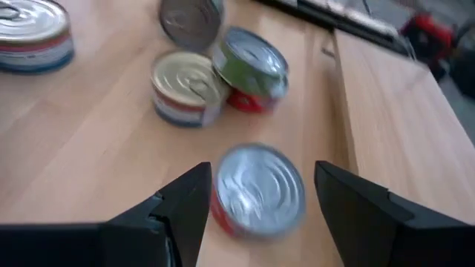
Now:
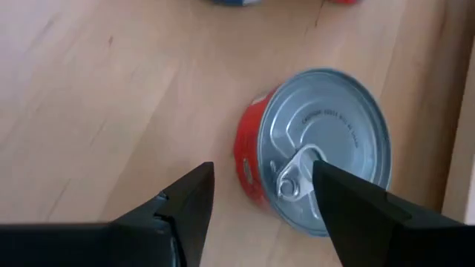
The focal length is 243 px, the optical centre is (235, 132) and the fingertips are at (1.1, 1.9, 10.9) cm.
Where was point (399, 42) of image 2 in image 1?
[306, 127]
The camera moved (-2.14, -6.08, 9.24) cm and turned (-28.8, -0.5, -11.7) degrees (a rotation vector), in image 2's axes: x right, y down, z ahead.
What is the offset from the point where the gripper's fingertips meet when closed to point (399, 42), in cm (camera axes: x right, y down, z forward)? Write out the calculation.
Same point in image 1: (306, 127)
Lens distortion: small
Without the rotation = (306, 127) rotated by (28.8, 0.5, 11.7) degrees = (331, 11)
Disparity in x = 331 - 399 = -68 px
Pixels from centre = 331 - 235 = 96 px
Depth = (focal length · move right - pixels from centre · move ahead) / disparity = (243 · (-2.14) - 96 · 9.24) / (-68) = (-520.02 - 887.04) / (-68) = -1407.06 / (-68) = 20.7 cm
Right of the camera ≈ 14.2 cm
Down from the camera ≈ -7.8 cm
From the fingertips = (right, down, depth) - fingertips = (14.2, -7.8, 20.7) - (1.1, 1.9, 10.9) = (13.1, -9.7, 9.8) cm
Between the fingers? no
